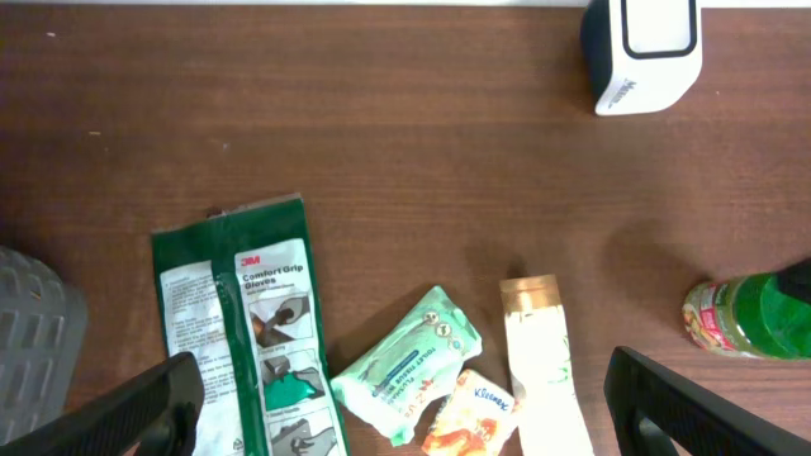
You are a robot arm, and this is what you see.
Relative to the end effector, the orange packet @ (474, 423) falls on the right.
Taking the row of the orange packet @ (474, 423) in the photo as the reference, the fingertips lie above it.
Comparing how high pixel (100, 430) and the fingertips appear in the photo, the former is lower.
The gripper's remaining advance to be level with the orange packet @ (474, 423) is 15.2 cm.
